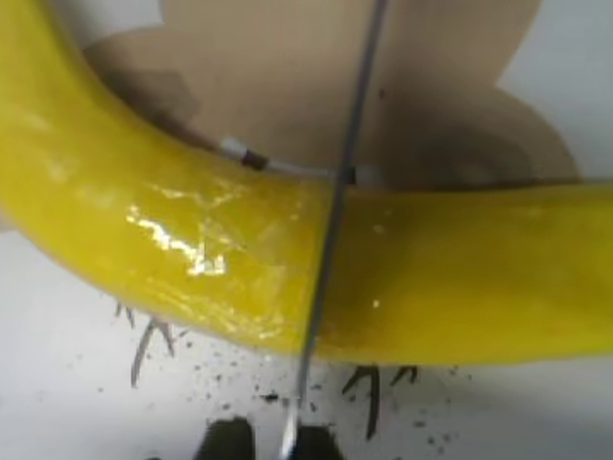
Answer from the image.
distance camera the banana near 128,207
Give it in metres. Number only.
0.143
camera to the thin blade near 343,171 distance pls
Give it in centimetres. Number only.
15.9
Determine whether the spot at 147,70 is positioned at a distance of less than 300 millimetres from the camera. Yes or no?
Yes.
